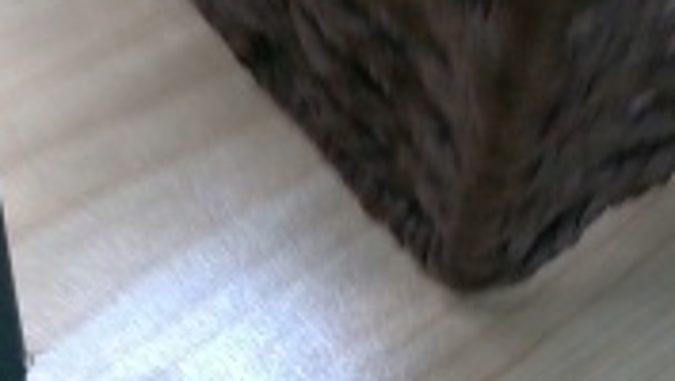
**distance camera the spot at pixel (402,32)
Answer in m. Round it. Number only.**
0.09

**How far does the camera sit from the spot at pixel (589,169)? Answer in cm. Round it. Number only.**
11

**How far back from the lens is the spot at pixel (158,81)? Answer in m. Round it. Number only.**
0.15

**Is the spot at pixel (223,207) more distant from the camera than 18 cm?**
no

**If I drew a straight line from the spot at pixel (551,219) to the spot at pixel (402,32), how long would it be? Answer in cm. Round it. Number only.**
4

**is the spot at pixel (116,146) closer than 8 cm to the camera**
no

